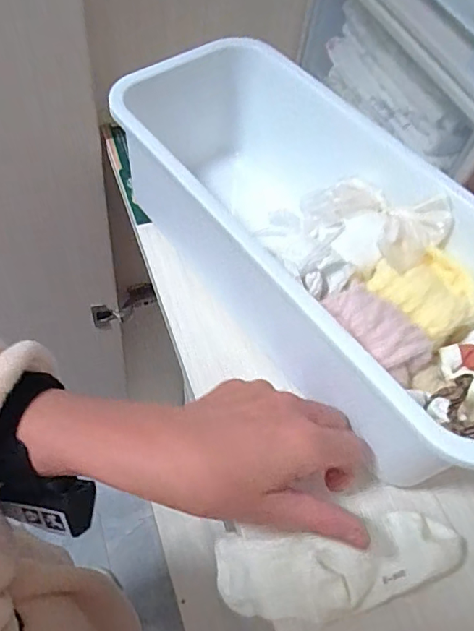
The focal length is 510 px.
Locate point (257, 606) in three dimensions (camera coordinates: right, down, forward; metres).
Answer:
(0.009, 0.176, 0.312)

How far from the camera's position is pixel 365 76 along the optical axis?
495mm

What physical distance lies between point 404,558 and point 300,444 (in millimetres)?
109

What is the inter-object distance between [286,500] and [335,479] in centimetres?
5.3

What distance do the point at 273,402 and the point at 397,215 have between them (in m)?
0.171

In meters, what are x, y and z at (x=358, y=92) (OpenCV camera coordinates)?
(0.104, -0.203, 0.495)

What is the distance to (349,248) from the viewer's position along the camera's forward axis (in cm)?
38.1

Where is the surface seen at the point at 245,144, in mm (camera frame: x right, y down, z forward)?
(2, -159, 489)

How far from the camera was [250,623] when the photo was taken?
1143 millimetres

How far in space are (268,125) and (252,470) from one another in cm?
31.5

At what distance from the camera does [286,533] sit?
12.89 inches

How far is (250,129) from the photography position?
47.7 centimetres

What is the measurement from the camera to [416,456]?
13.44 inches

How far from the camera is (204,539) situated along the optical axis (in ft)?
4.029

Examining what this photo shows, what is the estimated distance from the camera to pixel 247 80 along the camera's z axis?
43.9 centimetres

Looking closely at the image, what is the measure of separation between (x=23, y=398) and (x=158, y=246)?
206 millimetres

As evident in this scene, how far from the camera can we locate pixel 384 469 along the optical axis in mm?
347
